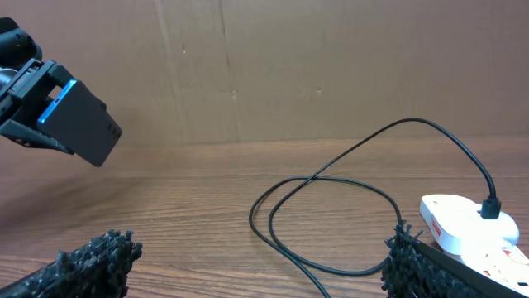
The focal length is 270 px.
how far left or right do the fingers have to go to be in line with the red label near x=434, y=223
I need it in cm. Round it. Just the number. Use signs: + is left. -19
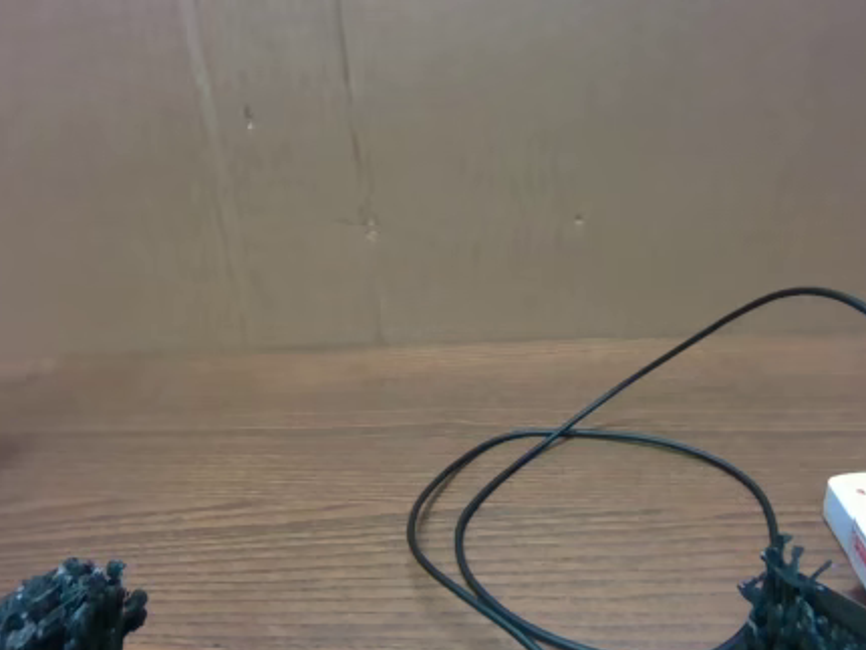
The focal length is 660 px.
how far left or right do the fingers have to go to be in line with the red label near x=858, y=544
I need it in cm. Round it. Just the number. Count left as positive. -19
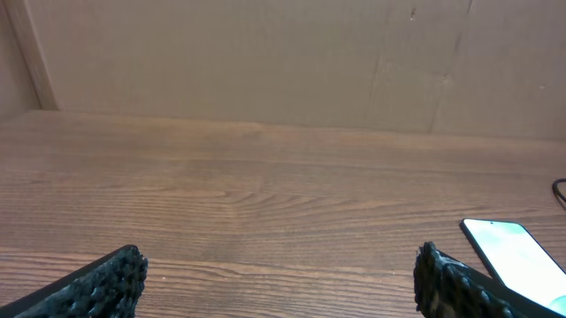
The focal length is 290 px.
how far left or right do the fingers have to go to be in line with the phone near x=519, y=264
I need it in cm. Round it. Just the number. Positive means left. -26
